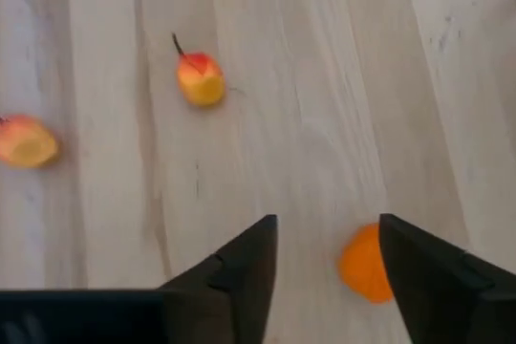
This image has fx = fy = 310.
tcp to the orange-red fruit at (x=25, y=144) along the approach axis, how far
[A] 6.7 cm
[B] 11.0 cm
[A] 6.7 cm
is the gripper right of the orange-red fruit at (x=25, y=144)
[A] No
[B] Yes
[B] Yes
